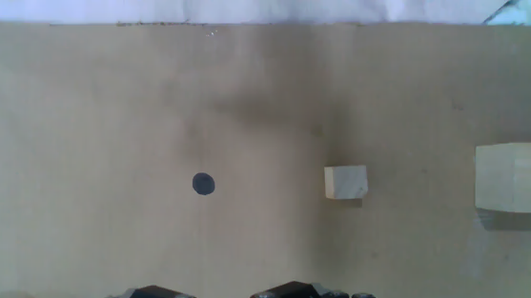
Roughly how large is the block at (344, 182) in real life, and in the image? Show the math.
Real size ≈ 3.8 cm
Endpoints: (325, 183), (367, 181)
Size in the image = √((367 − 325)² + (183 − 181)²) = 42 px
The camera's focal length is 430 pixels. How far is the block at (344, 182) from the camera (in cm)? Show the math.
Distance from the camera = focal length × real size ÷ size in the image = 430 × 3.8 ÷ 42 = 38.9 cm
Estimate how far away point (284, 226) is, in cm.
42.1
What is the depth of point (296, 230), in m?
0.422
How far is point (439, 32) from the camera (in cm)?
42.5
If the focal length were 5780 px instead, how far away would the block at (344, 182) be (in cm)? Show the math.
Distance from the camera = focal length × real size ÷ size in the image = 5780 × 3.8 ÷ 42 = 523.0 cm
